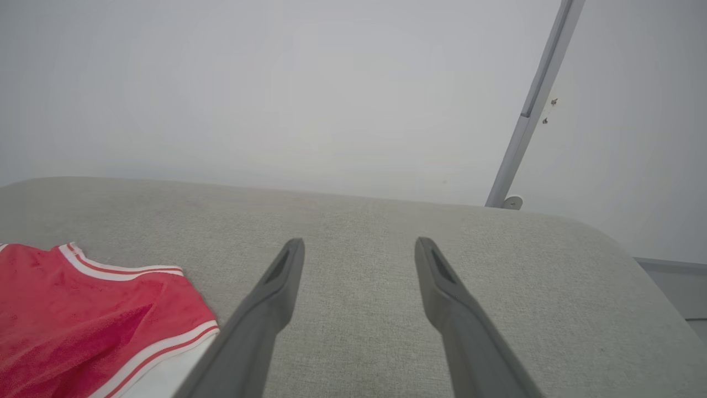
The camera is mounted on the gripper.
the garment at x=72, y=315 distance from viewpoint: 24cm
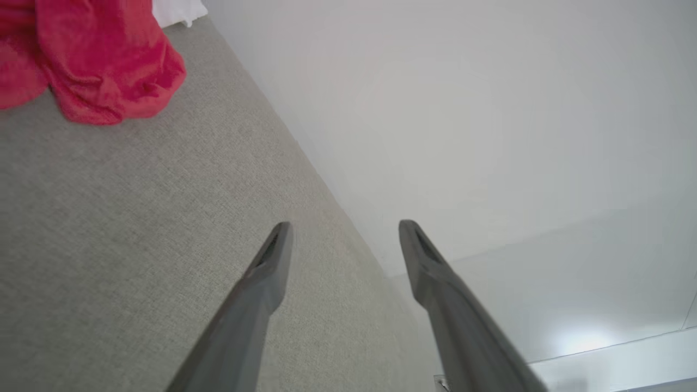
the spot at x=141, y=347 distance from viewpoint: 14cm
